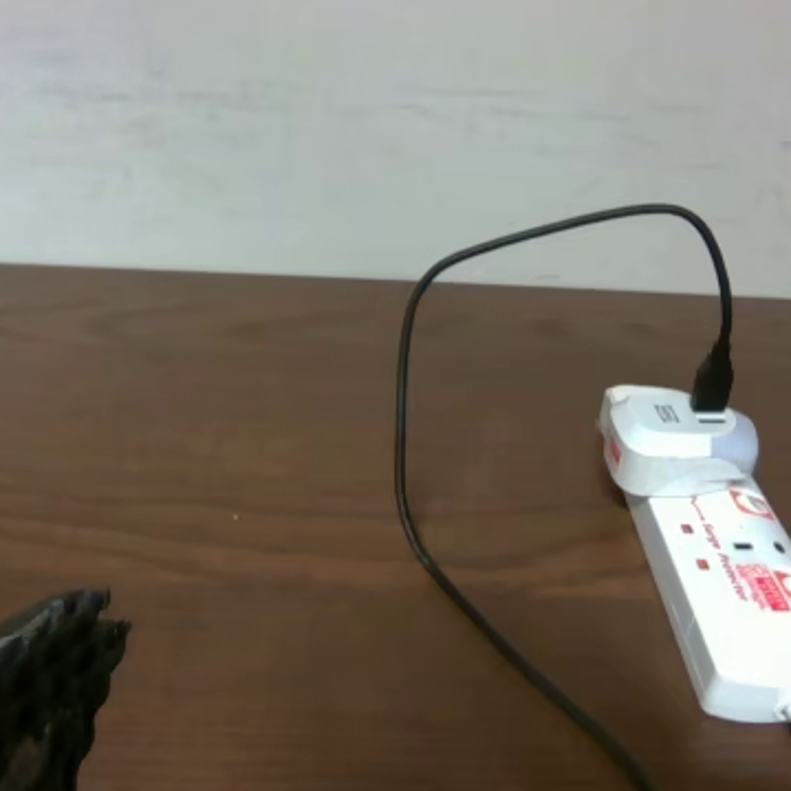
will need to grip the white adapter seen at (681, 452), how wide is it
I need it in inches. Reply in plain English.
The white adapter seen at (681, 452) is roughly 2.6 in across.

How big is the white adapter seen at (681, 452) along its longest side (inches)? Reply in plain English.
Tip to tip, the white adapter seen at (681, 452) measures about 6.2 in.

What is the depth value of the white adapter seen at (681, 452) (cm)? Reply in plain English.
Along the camera's viewing axis, the white adapter seen at (681, 452) is 33.6 cm out.

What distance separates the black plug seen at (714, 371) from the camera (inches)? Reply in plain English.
Relative to the camera, the black plug seen at (714, 371) sits at a depth of 13.8 in.

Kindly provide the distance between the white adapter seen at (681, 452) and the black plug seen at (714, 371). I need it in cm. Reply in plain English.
Measured in 3D, the distance from the white adapter seen at (681, 452) to the black plug seen at (714, 371) is 4.6 cm.

